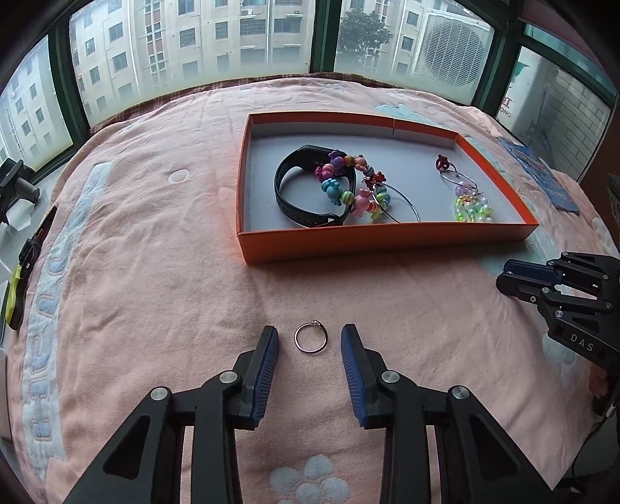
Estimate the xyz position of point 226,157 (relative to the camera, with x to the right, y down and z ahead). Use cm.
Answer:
(-8.9, -11.8, 22.1)

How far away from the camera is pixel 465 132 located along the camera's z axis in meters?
0.362

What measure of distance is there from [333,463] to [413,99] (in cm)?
63.7

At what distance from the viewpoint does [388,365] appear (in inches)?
4.78

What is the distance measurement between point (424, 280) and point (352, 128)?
8.36 inches

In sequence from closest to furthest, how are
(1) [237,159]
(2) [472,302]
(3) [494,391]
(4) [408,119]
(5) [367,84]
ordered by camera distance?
1. (3) [494,391]
2. (2) [472,302]
3. (1) [237,159]
4. (4) [408,119]
5. (5) [367,84]

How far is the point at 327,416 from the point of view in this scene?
10.5 centimetres

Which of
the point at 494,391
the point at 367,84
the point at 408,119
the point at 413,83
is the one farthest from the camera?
the point at 413,83

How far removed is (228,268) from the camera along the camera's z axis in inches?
5.85

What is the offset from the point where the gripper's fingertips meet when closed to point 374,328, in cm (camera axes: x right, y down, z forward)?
(3.8, -0.1, 0.3)

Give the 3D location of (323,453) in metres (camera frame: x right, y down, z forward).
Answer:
(0.006, 0.092, 0.094)

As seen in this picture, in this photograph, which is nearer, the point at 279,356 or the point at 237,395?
the point at 237,395

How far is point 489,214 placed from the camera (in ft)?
0.625

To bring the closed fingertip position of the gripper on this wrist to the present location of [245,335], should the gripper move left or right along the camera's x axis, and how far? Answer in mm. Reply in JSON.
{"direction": "left", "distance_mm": 36}

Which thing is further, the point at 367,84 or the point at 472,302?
the point at 367,84

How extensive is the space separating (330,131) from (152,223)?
224 mm

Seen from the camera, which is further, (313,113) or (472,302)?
(313,113)

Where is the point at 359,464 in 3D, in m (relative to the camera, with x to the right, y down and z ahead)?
(0.025, 0.100, 0.091)

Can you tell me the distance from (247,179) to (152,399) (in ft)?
0.571

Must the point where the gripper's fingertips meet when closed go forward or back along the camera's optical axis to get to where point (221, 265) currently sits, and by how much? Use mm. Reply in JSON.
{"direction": "forward", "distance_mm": 19}

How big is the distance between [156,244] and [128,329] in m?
0.070

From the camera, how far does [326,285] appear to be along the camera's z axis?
147mm

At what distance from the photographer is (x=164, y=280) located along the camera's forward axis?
14.1 centimetres

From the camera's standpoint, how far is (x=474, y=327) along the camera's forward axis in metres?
0.135

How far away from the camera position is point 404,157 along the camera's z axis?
0.803 ft

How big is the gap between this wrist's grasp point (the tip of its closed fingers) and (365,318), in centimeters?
3.4

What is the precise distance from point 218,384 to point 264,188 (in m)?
0.163
